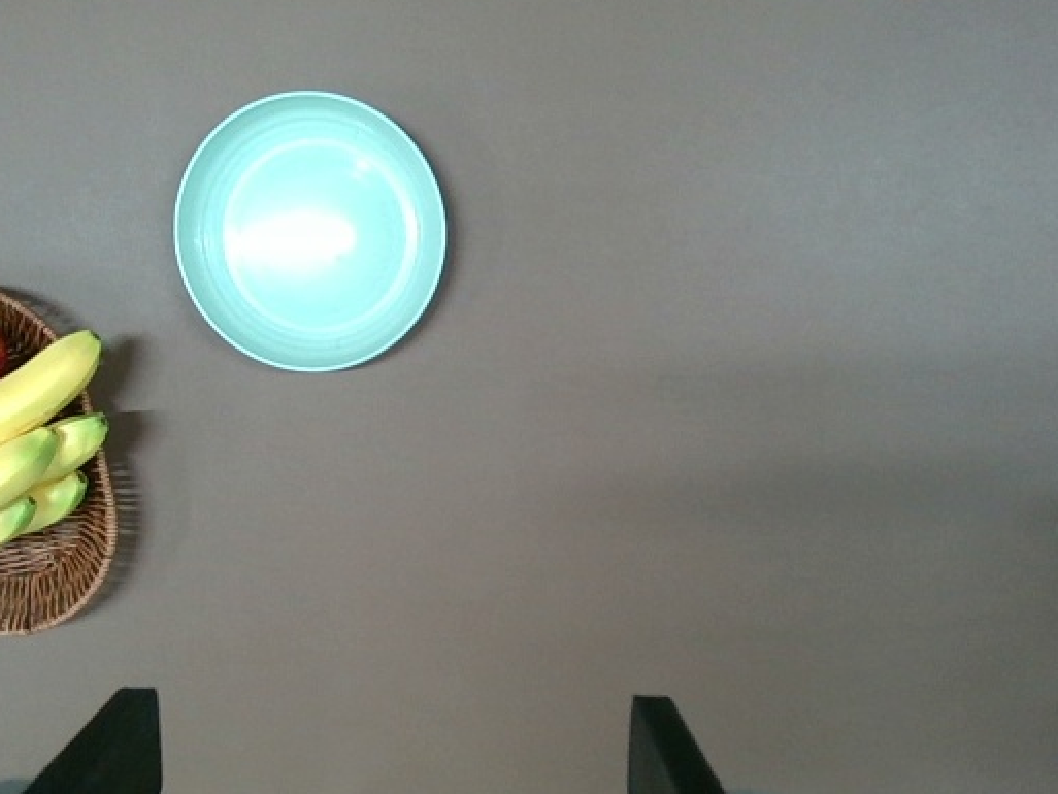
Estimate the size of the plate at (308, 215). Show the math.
Real size ~ 19.8 cm
Edges: (309, 91), (309, 370)
Apparent size = 370 - 91 = 279 px
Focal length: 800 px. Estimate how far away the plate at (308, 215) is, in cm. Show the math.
Depth = focal length * real size / apparent size = 800 * 19.8 / 279 = 56.8 cm
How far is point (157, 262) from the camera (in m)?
0.610
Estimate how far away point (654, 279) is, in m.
0.601
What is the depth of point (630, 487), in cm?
63.1
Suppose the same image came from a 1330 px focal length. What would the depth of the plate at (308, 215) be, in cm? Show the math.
Depth = focal length * real size / apparent size = 1330 * 19.8 / 279 = 94.4 cm
